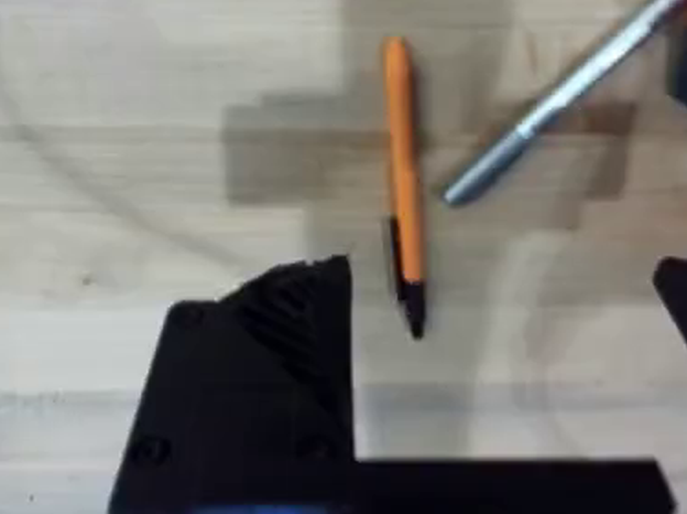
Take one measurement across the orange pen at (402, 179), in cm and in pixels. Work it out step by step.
Actual size ≈ 14.5 cm
Endpoints: (393, 37), (413, 334)
Apparent size = √((413 − 393)² + (334 − 37)²) = 298 px
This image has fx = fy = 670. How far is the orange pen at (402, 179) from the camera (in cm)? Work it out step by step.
Distance = focal length × actual size ÷ apparent size = 670 × 14.5 ÷ 298 = 32.6 cm
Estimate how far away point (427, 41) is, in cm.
29.2
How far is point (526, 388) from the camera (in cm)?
36.4
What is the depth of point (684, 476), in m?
0.40
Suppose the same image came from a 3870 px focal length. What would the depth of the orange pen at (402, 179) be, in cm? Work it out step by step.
Distance = focal length × actual size ÷ apparent size = 3870 × 14.5 ÷ 298 = 188.3 cm
